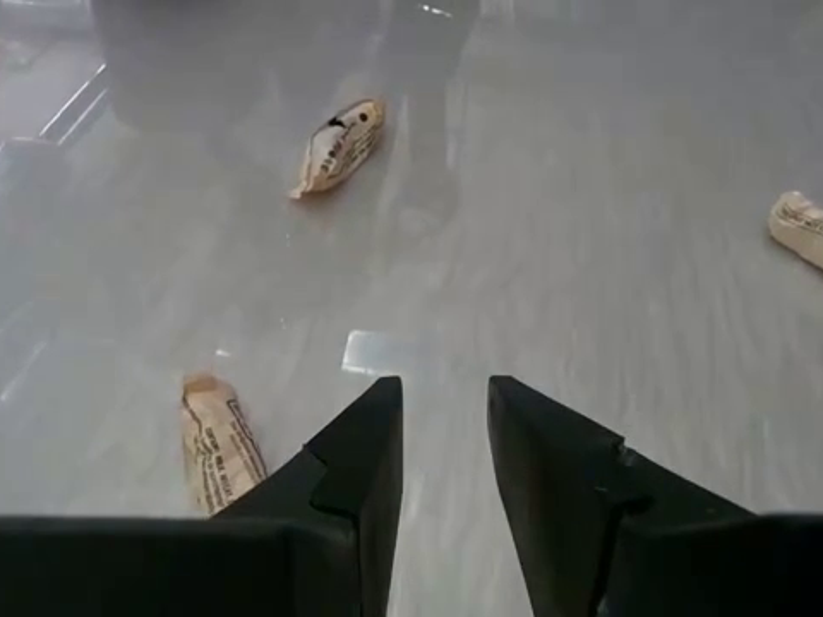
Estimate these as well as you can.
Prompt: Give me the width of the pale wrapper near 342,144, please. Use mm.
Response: 28mm

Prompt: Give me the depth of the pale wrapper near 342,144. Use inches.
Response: 11.4in

